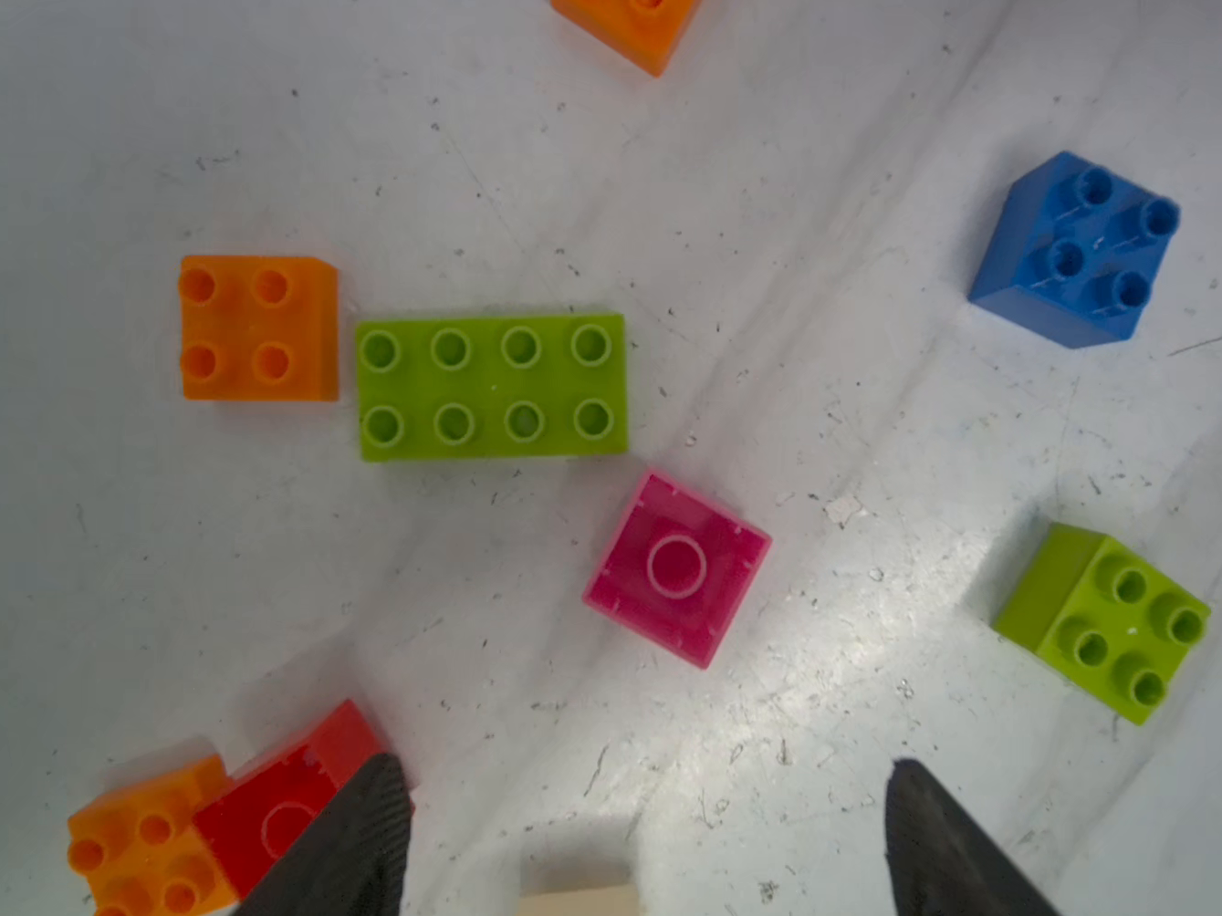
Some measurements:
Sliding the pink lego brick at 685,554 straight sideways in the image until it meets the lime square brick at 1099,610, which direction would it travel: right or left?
right
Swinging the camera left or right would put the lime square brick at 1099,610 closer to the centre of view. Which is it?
right
